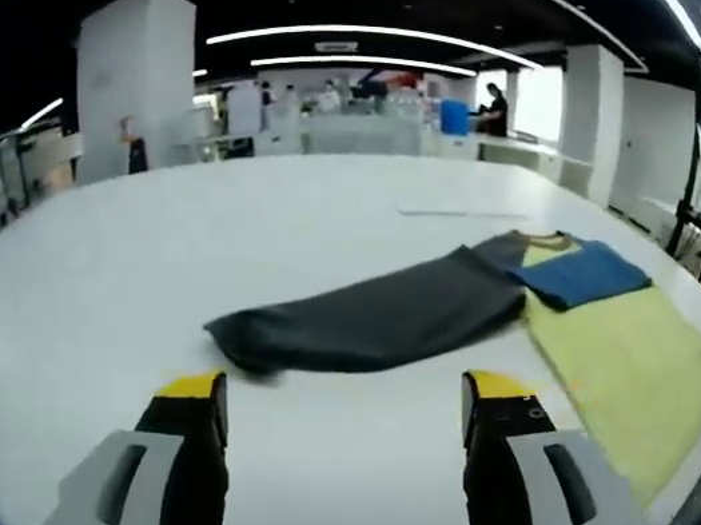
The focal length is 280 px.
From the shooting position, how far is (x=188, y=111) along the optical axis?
1917 millimetres

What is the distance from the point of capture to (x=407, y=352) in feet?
0.71

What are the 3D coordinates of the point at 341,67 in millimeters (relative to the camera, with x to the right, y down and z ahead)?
(-182, -4373, 5296)

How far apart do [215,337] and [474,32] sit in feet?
19.08

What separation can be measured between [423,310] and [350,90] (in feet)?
21.20

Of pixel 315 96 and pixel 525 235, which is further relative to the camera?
pixel 315 96

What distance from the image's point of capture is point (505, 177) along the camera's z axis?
830 millimetres

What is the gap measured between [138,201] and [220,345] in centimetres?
64.9

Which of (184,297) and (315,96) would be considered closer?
(184,297)

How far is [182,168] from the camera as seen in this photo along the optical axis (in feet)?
2.98

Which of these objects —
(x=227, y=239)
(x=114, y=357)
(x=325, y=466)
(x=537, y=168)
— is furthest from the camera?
(x=537, y=168)

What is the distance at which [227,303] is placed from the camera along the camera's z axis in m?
0.27

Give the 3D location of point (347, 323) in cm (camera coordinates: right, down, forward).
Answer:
(-0.2, 5.3, 24.4)

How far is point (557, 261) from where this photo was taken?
33.5 centimetres

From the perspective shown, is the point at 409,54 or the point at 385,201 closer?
the point at 385,201

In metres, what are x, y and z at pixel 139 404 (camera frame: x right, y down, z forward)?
(-0.161, 0.111, 0.153)

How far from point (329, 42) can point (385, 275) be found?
6.58m

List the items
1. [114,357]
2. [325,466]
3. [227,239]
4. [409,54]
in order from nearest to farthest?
[325,466]
[114,357]
[227,239]
[409,54]

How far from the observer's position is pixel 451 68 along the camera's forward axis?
5216mm

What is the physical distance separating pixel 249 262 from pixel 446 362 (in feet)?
0.83

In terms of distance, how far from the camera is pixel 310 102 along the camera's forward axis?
5115mm

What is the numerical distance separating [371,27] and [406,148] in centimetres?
448.8

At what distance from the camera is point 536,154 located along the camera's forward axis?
234.1 centimetres
